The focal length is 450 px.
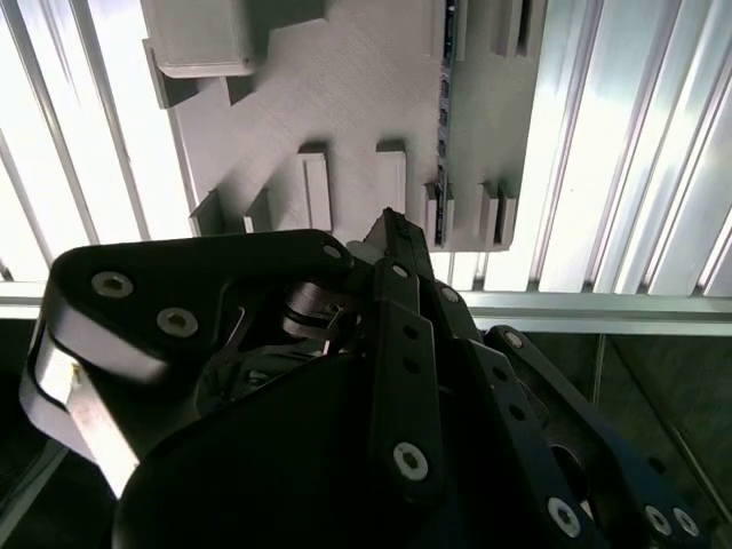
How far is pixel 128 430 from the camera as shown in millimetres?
68

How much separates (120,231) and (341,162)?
16.7 cm

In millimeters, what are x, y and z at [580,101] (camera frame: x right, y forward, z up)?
(124, 259, 98)

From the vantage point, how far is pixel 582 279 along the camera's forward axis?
0.321 meters

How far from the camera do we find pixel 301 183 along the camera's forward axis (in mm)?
274

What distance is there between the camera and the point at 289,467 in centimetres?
6.4

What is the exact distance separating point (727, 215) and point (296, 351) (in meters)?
0.314

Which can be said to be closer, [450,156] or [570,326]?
[450,156]

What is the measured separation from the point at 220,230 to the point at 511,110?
195 millimetres

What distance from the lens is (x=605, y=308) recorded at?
33.5 centimetres

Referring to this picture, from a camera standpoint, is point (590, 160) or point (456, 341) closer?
point (456, 341)

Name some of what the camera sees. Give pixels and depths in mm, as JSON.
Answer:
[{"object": "grey tray", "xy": [342, 92], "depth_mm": 256}]

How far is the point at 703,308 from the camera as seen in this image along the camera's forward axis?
1.080ft

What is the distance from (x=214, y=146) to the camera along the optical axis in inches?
10.88

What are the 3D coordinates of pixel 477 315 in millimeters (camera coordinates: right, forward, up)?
(85, 343, -33)

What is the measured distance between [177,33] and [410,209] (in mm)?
191

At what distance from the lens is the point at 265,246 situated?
0.102m

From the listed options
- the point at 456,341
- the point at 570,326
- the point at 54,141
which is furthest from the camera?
the point at 570,326
